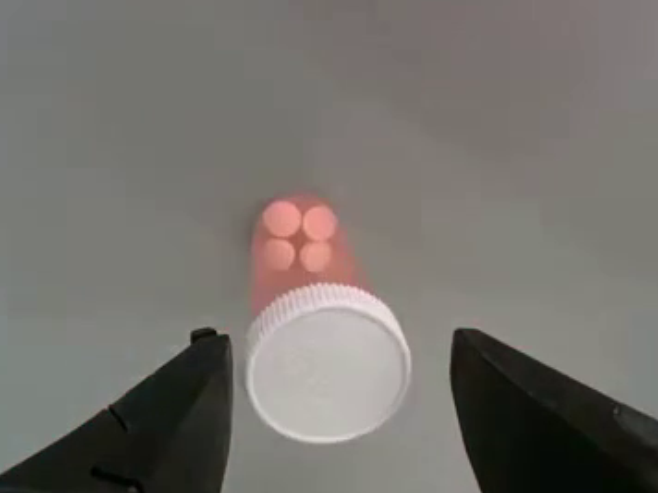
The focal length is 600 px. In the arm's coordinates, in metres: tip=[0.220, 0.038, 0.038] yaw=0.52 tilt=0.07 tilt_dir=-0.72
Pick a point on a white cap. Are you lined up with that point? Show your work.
White cap: pixel (326, 370)
Going straight down, the gripper lands at: (359, 368)
Error right in the image ≈ -0.007 m
Error up in the image ≈ 0.008 m
Image right, in the arm's axes = (cos(yaw), sin(yaw)) = (cos(0.52), sin(0.52)) = (0.868, 0.497)
Image up, in the arm's axes = (-sin(yaw), cos(yaw)) = (-0.497, 0.868)
Move = error right × image right + error up × image up = -0.007 × (0.868, 0.497) + 0.008 × (-0.497, 0.868) = (-0.010, 0.003) m
New position = tip + move = (0.220, 0.038) + (-0.010, 0.003) = (0.210, 0.041) m
Distance to move = √((-0.010)² + 0.003²) = 0.010 m
Lined up (within 0.02 m)? 0.010 < 0.02, so yes
